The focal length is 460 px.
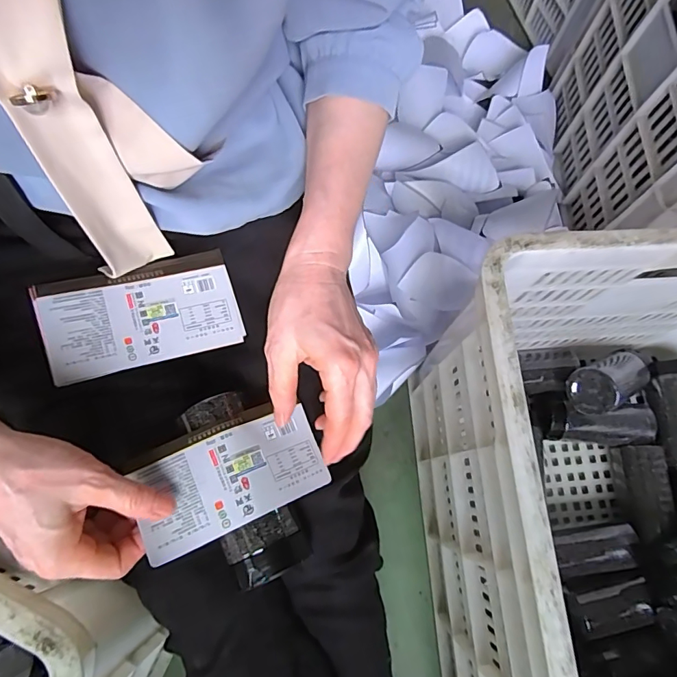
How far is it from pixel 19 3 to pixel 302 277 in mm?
206

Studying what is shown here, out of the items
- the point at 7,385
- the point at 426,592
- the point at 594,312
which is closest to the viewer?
the point at 7,385

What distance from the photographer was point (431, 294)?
69.4 cm

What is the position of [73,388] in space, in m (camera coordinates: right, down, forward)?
(-0.217, 0.041, 0.380)

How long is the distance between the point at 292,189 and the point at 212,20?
170 mm

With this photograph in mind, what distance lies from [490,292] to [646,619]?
1.598 feet

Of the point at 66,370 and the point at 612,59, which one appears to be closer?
the point at 66,370

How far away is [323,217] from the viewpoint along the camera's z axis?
341 millimetres

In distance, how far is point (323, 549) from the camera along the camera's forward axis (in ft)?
1.28

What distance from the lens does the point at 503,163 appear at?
0.77 metres

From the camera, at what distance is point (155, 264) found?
1.352 feet

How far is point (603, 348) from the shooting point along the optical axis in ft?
2.31

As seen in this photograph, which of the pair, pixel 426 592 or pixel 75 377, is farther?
pixel 426 592

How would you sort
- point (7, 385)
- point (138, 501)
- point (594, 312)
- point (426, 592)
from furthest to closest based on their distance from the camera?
point (426, 592), point (594, 312), point (7, 385), point (138, 501)

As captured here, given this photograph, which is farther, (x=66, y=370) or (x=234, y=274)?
(x=234, y=274)

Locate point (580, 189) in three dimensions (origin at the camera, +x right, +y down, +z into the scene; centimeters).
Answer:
(38.6, -23.7, 73.9)

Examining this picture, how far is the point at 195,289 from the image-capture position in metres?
0.42

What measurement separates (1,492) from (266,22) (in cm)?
31.1

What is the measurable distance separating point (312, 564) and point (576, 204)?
0.68 metres

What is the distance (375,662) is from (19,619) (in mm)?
315

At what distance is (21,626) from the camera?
281 millimetres

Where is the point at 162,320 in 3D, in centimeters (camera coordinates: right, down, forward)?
(-15.5, -1.6, 40.8)

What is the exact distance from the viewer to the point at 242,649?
373 millimetres
